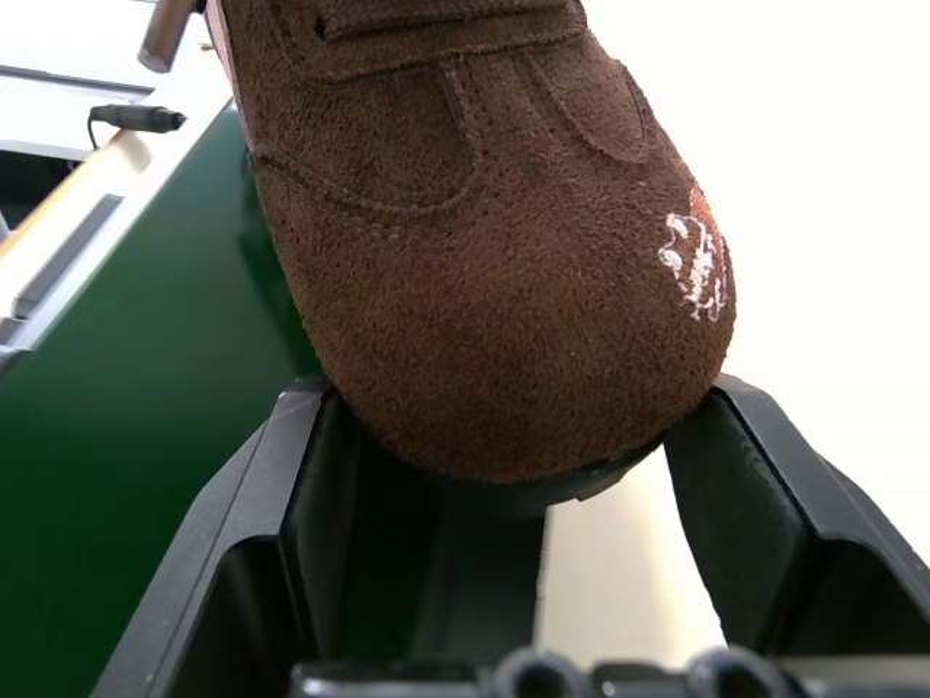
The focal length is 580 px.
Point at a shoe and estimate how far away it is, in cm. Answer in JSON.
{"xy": [504, 258], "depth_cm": 7.3}
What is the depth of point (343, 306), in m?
0.077
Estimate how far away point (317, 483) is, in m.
0.069
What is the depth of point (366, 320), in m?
0.075
